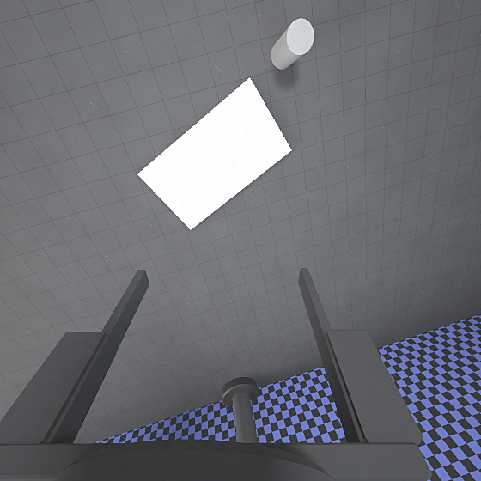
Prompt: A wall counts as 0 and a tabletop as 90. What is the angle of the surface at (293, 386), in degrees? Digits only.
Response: 0

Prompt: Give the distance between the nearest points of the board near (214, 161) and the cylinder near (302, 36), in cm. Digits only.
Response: 3.6

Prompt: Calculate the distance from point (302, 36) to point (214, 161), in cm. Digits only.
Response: 16.7

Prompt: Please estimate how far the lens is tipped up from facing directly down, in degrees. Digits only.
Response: 26

